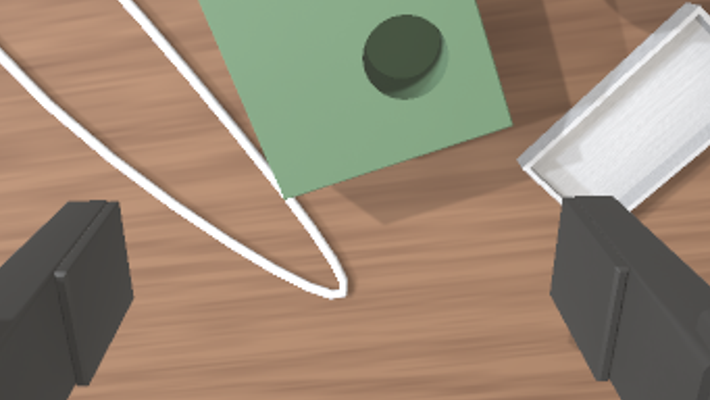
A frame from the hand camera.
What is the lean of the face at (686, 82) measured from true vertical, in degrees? 90 degrees
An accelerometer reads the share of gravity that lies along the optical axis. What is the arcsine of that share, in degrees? 66 degrees
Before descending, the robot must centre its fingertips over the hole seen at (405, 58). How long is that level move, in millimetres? 23 mm
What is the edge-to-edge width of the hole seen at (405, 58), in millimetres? 28 mm
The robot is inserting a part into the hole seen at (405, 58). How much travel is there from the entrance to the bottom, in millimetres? 32 mm
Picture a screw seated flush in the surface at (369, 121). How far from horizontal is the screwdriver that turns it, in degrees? 90 degrees
